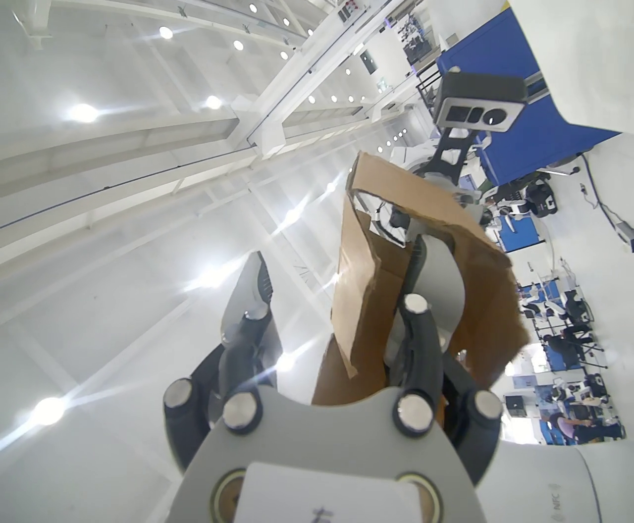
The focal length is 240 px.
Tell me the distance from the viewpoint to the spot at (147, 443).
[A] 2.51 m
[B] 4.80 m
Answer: A
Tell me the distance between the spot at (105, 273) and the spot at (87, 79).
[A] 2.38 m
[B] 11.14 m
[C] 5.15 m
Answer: A
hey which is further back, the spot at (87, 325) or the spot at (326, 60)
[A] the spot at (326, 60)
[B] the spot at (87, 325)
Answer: A
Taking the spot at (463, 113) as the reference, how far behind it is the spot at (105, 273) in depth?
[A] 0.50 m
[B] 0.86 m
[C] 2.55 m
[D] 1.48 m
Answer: C
